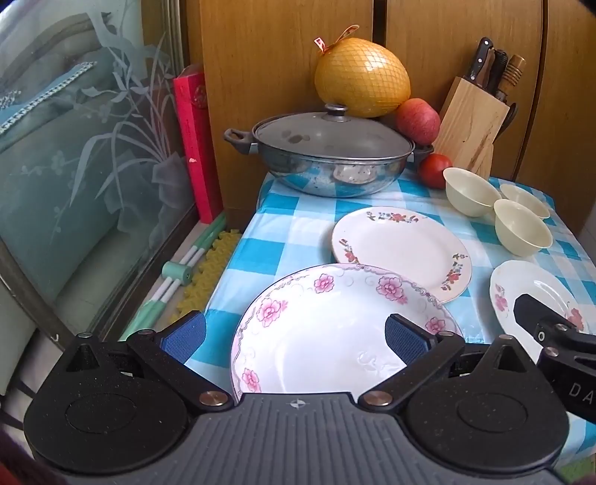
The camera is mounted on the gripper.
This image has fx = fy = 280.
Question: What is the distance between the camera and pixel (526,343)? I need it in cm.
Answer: 20 centimetres

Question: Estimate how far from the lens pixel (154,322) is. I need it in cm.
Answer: 59 centimetres

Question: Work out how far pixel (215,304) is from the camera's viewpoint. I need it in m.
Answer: 0.26 metres

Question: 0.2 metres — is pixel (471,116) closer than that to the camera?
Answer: nope

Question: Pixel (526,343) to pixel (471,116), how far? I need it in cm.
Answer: 41 centimetres

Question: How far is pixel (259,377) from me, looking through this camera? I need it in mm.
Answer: 187 millimetres

